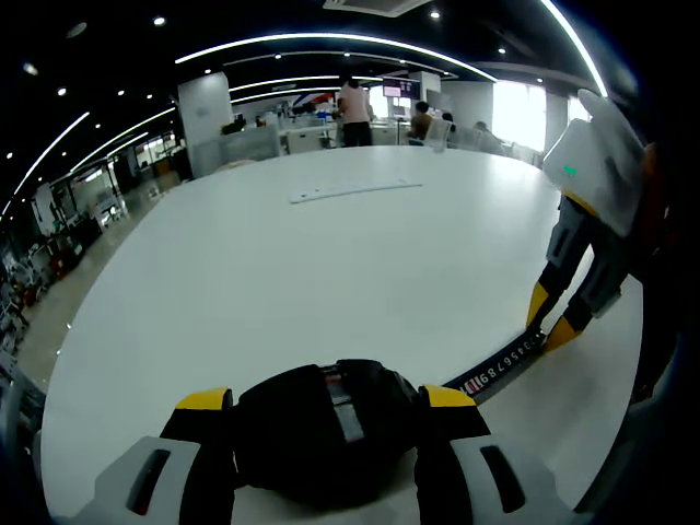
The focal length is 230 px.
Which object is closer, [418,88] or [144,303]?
[144,303]

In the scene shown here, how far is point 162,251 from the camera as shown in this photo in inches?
12.99

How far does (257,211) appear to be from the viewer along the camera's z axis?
404 mm

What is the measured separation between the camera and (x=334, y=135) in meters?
2.839

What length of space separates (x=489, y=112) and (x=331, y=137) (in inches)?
153.33

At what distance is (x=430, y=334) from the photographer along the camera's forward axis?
0.180 meters

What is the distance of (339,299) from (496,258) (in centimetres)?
21.7

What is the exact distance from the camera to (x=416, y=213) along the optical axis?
1.173ft

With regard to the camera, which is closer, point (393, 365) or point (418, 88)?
point (393, 365)

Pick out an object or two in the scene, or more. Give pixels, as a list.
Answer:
- tape measure (327, 428)

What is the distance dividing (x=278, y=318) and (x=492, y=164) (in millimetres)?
1135

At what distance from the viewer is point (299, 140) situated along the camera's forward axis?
2.564 metres

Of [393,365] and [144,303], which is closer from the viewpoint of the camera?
[393,365]

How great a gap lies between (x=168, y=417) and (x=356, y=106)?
2.984 m

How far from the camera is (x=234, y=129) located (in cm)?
263.4

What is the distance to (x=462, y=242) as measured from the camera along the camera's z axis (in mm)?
286

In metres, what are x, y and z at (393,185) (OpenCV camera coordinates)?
(0.128, -0.202, 0.474)

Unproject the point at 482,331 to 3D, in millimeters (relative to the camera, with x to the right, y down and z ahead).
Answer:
(133, 50, 174)
